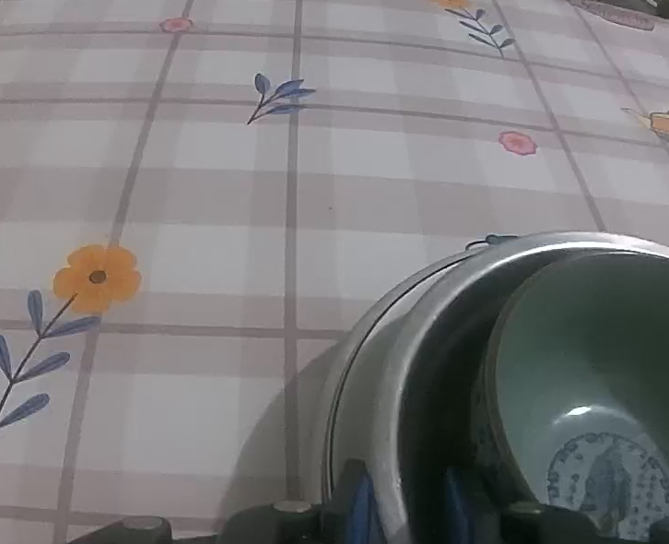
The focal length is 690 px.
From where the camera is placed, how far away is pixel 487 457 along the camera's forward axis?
14.3 cm

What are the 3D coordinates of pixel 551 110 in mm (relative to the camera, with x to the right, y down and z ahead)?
(128, -98, 388)

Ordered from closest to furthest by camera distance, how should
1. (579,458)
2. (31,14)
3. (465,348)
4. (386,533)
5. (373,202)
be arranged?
(386,533)
(465,348)
(579,458)
(373,202)
(31,14)

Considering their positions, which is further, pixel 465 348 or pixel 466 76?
pixel 466 76

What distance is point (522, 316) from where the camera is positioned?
0.588 ft

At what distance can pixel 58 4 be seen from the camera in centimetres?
42.1

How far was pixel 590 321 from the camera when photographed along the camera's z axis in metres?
0.20

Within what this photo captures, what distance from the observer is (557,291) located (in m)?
0.19

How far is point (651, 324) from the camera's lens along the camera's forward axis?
7.95 inches

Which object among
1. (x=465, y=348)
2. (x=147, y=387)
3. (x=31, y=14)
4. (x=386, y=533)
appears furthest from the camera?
(x=31, y=14)

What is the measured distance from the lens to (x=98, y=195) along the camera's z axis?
293 millimetres

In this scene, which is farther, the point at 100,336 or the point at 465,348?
the point at 100,336

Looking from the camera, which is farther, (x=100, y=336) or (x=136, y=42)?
(x=136, y=42)

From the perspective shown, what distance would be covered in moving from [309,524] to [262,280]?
177mm

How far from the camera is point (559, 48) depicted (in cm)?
45.3

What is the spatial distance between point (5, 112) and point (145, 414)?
20.7cm

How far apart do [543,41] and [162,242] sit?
1.048ft

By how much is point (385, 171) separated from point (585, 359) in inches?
5.96

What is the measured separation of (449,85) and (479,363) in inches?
10.17

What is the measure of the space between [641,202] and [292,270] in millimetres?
192

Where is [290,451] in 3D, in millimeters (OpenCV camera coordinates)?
(-15, 58, 218)

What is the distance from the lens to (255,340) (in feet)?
0.81

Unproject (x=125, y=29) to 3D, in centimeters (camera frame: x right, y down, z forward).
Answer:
(-13.3, -15.2, 40.1)
